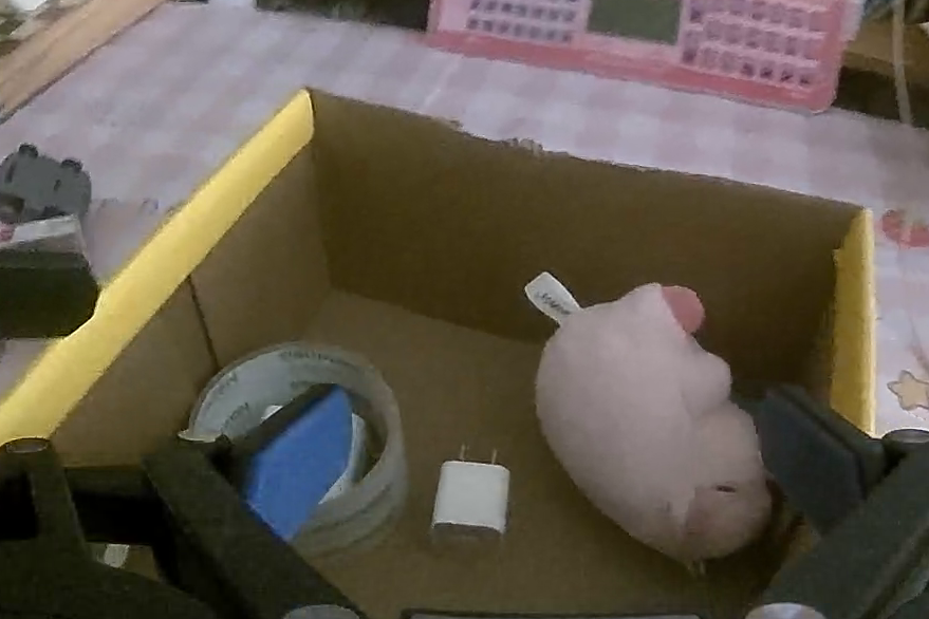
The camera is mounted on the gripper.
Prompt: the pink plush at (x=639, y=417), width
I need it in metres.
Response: 0.066 m

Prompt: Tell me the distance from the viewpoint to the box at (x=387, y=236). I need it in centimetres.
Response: 35.7 cm

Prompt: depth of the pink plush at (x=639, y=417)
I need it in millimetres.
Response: 271 mm

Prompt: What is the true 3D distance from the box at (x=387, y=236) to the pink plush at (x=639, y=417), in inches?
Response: 5.9 in

